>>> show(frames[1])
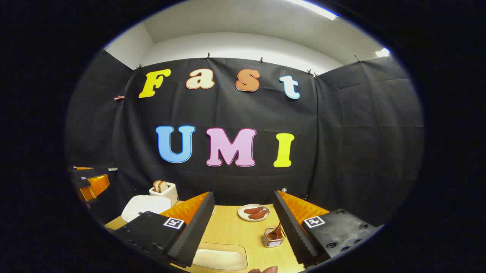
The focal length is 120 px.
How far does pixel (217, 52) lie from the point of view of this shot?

around 91 cm

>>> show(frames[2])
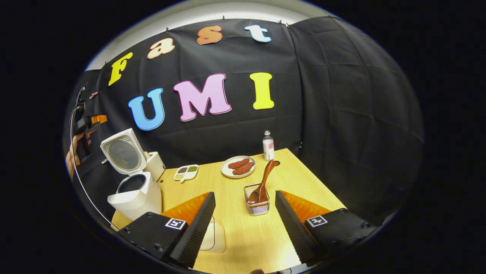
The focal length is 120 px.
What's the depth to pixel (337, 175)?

around 68 cm

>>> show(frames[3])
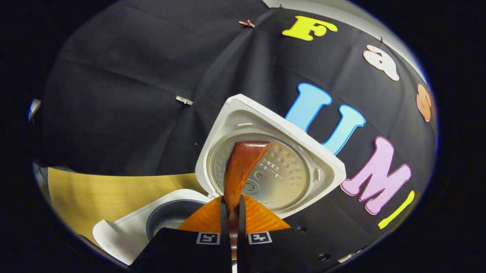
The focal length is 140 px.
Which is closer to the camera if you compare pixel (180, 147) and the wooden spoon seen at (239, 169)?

the wooden spoon seen at (239, 169)

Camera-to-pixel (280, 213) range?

around 22 cm

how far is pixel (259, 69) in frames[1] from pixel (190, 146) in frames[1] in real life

around 97 cm

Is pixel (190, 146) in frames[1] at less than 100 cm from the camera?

yes

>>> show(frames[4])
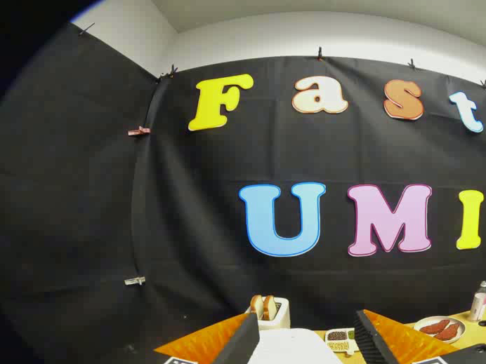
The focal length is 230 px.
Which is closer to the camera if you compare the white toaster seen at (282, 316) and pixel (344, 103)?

the white toaster seen at (282, 316)

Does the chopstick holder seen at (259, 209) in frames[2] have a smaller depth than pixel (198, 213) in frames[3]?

no

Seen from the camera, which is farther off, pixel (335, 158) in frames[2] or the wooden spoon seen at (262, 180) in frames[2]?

pixel (335, 158) in frames[2]

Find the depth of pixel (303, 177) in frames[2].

around 49 cm

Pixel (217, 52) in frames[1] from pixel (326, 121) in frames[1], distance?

around 133 cm

